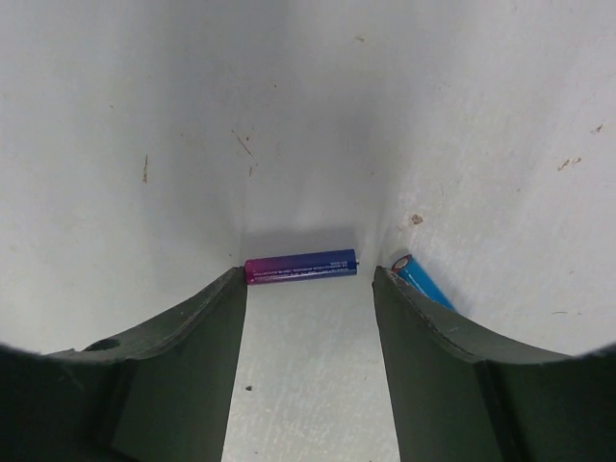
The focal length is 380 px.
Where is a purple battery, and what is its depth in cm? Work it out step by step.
Position in the image: (334, 264)
Opposite edges: (244, 273), (356, 261)
Size in the image = sqrt((356 - 244)^2 + (273 - 261)^2) = 113 px
True size ≈ 4.3 cm
Depth = focal length * true size / size in the image = 380 * 4.3 / 113 = 14.5 cm
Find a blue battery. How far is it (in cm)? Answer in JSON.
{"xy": [407, 269], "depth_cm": 14.2}
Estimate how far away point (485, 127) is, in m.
0.134
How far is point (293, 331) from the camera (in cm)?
16.0
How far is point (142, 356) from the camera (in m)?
0.065
